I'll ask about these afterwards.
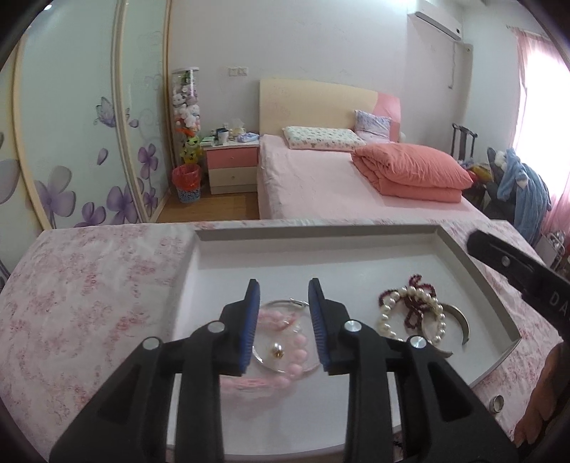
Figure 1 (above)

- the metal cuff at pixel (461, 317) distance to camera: 16.1 cm
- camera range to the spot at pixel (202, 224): 28.7 cm
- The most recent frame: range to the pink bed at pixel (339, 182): 117.2 cm
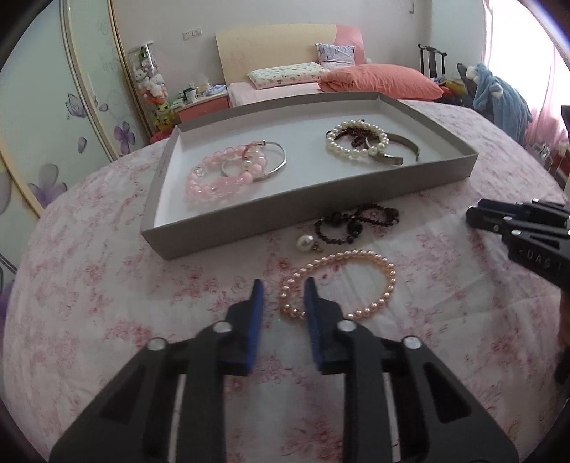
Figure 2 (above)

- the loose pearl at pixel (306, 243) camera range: 14.1 cm
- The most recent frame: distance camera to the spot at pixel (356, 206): 16.2 cm
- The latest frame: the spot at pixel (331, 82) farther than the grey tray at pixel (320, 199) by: 99.6 cm
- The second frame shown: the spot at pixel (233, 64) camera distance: 151.5 cm
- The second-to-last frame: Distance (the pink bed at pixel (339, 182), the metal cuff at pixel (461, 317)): 108.3 cm
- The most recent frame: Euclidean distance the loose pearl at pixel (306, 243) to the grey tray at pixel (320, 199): 3.2 cm
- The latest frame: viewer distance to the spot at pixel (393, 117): 27.4 cm
